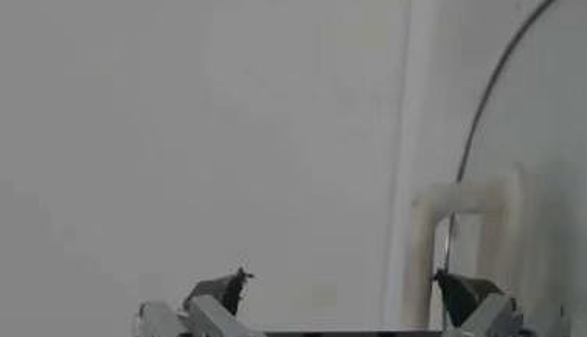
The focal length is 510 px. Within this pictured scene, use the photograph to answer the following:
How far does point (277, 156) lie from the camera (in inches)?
22.35

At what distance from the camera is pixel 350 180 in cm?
57.7

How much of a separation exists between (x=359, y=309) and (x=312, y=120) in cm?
22.3

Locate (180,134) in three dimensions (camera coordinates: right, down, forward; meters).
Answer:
(-0.121, -0.037, 0.556)

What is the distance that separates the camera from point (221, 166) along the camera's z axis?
56.2cm

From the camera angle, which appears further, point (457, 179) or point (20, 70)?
point (20, 70)

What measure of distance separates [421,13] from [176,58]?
0.860 ft

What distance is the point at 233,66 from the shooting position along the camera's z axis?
0.56 metres

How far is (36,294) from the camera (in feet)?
1.79

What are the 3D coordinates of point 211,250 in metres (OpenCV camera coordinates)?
(-0.089, 0.090, 0.565)

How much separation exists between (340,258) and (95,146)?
11.54 inches

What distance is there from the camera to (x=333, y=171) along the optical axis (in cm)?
57.5

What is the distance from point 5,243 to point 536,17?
20.96 inches

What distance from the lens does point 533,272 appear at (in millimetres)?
262

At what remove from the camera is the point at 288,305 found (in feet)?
1.90
